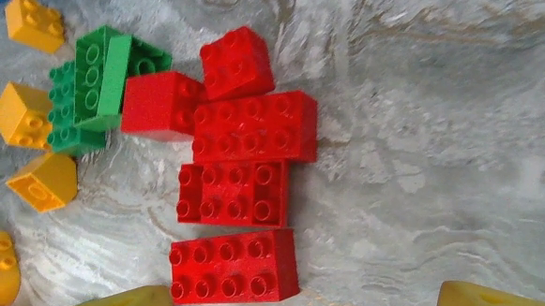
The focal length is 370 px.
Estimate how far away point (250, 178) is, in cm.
17.6
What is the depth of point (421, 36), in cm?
16.6
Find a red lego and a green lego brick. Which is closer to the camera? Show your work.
Red lego: at (242, 268), depth ≈ 17.2 cm
Green lego brick: at (132, 57), depth ≈ 22.1 cm
Comparison: 17.2 < 22.1
Closer: red lego
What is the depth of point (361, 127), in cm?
17.3
